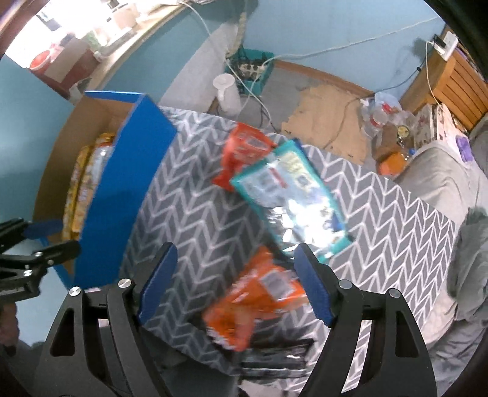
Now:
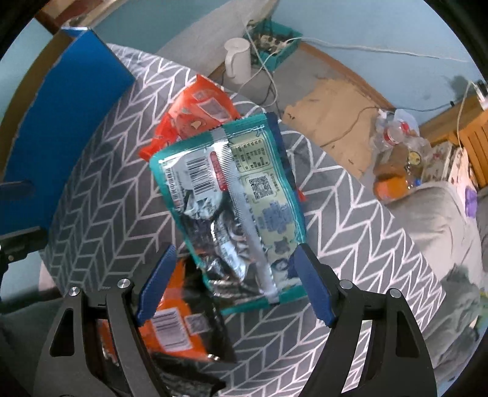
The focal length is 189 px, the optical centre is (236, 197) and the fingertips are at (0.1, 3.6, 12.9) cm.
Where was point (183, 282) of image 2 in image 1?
[269, 255]
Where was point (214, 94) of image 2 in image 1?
[251, 133]
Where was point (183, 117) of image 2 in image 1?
[241, 152]
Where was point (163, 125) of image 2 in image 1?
[226, 160]
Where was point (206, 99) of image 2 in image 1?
[246, 137]
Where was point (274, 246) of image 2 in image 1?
[320, 212]
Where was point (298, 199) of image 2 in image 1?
[324, 184]
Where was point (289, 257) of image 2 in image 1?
[330, 218]
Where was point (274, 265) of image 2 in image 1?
[323, 226]
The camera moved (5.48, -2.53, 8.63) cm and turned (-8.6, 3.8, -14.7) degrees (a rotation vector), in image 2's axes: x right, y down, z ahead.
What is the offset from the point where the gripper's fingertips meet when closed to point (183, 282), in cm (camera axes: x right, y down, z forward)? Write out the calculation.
Match in image 1: (269, 255)
Lens distortion: too large to triangulate
Depth by eye ≈ 13.6 cm
Right of the camera ≈ -4.3 cm
Down from the camera ≈ 6.8 cm
Offset = (right, down, depth) - fingertips = (-4.3, 6.8, 13.6) - (0.1, 3.6, 12.9) = (-4.4, 3.2, 0.7) cm
Is that point where the fingertips would close? no
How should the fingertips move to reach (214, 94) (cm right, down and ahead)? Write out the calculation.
Match in image 1: (251, 133)
Lens distortion: too large to triangulate
Depth by eye ≈ 15.5 cm
Right of the camera ≈ -2.1 cm
Down from the camera ≈ -9.6 cm
Offset = (right, down, depth) - fingertips = (-2.1, -9.6, 15.5) - (0.1, 3.6, 12.9) = (-2.2, -13.2, 2.6) cm
Is that point where the fingertips would close? no
